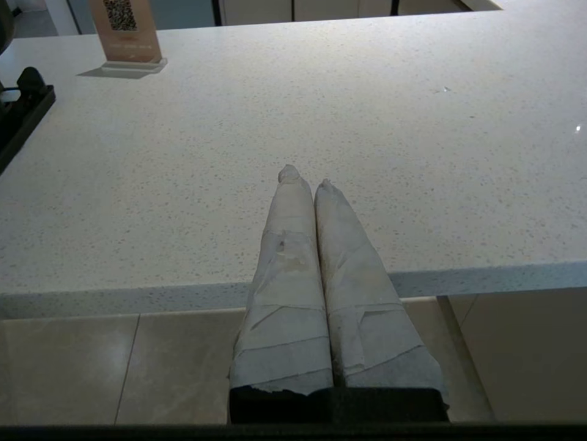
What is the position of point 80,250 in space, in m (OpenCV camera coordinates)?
(-0.200, 0.028, 0.360)

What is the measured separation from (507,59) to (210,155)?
0.49 metres

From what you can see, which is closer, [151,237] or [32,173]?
[151,237]

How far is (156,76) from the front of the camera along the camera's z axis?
0.61 meters

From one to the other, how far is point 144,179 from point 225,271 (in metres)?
0.17

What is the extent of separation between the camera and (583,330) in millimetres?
731

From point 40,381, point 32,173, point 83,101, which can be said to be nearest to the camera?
point 32,173

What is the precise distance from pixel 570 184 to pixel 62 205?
53.5 centimetres

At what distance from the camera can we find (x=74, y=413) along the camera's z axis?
1.07 m

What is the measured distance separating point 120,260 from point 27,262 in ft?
0.29

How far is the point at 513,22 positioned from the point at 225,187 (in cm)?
65.4

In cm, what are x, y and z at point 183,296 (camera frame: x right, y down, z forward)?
(-9.6, 6.6, 33.9)

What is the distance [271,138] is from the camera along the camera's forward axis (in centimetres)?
48.6

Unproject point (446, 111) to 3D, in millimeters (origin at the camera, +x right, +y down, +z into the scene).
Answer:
(199, -142, 525)

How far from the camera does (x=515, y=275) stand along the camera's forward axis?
360 mm

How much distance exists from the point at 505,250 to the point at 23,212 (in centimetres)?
47.5

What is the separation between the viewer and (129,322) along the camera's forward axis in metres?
1.27

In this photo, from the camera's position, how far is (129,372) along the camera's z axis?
1154 mm

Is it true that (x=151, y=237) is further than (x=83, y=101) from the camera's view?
No

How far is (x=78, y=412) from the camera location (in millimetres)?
1076

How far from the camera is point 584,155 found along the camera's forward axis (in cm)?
45.9

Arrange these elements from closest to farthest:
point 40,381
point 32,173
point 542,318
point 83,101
point 32,173, point 83,101, point 542,318, point 40,381

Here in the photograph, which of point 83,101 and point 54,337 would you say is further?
point 54,337
